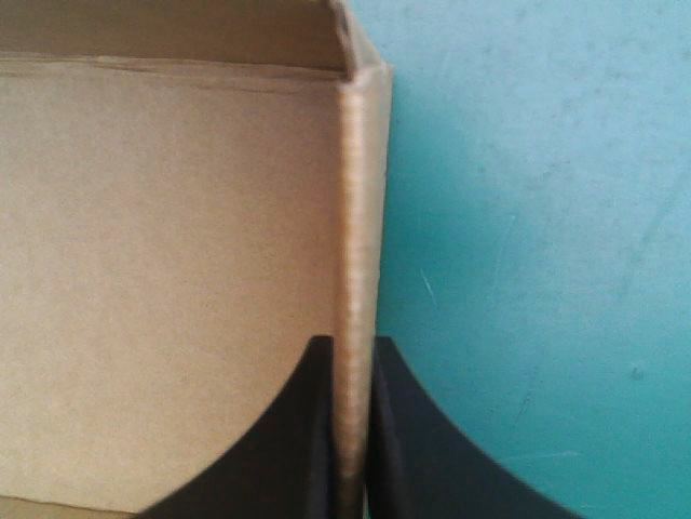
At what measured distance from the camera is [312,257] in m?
0.181

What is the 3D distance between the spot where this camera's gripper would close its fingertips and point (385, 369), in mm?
23

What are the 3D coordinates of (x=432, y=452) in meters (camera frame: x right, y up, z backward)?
(0.012, -0.030, -0.075)

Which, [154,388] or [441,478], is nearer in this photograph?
[441,478]

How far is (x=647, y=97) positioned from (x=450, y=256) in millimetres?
77

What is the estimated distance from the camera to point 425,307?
0.187m

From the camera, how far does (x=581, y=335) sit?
18.2 centimetres

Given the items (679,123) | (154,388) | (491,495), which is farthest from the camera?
(154,388)

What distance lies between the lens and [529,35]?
0.164 meters

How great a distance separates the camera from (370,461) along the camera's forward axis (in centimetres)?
9.5

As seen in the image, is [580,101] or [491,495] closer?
[491,495]

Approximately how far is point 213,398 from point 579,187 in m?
0.147

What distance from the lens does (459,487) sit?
0.217 ft

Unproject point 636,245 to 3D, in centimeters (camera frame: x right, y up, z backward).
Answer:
(9.4, -0.4, -17.4)

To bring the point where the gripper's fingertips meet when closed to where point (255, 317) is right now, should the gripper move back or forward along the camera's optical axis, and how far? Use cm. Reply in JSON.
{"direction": "forward", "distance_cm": 6.7}

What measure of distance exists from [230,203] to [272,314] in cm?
4.1

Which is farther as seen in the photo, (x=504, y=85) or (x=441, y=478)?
(x=504, y=85)

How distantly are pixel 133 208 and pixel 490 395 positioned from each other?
141mm

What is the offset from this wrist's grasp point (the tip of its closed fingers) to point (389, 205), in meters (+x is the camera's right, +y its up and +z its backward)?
(0.014, 0.042, -0.059)

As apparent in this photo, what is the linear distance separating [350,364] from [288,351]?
3.95 inches

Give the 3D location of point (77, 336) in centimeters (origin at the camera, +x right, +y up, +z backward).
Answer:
(-9.9, -3.8, -19.9)

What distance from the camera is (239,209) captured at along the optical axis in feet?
0.589

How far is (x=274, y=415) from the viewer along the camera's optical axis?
8.6 centimetres

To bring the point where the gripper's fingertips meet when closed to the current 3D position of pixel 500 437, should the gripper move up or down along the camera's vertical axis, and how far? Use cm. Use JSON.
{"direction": "down", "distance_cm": 4.1}

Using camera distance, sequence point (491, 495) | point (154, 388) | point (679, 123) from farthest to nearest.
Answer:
point (154, 388)
point (679, 123)
point (491, 495)

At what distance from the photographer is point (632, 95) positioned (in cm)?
16.4

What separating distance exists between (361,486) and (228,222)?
0.106 m
